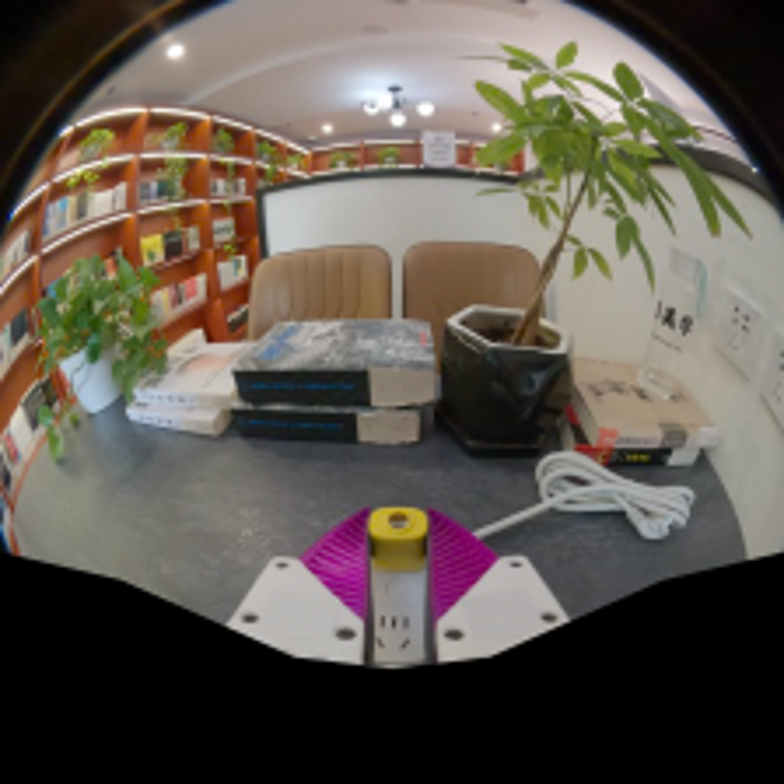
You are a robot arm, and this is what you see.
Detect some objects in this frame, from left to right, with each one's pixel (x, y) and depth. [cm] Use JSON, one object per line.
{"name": "thick book", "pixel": [197, 376], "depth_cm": 35.2}
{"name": "thick book", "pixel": [208, 421], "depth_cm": 31.1}
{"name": "thick book", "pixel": [253, 421], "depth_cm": 30.5}
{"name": "brown leather chair", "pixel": [344, 281], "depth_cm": 75.7}
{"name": "thick book", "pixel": [355, 362], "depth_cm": 27.9}
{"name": "green potted plant", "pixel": [390, 155], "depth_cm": 351.4}
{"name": "brown leather chair", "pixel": [439, 278], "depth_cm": 76.4}
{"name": "black plant pot", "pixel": [495, 397], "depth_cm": 25.0}
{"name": "thick book", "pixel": [614, 411], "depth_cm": 25.7}

